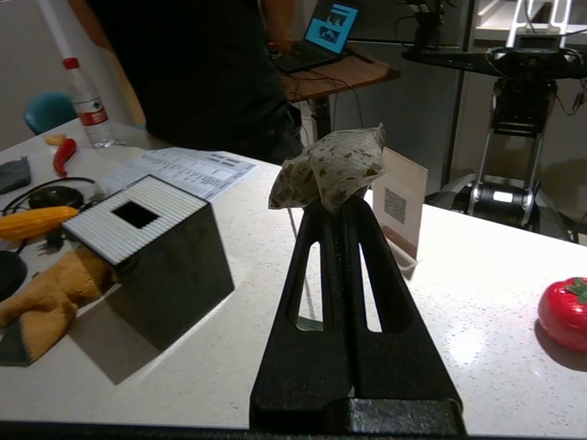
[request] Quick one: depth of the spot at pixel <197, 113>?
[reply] 87.7 centimeters
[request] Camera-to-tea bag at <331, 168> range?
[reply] 10.5 centimeters
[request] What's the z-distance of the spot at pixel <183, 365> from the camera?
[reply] 48.2 centimeters
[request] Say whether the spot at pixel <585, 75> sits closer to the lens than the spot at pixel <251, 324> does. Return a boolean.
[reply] False
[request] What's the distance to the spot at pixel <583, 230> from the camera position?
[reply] 153.7 centimeters
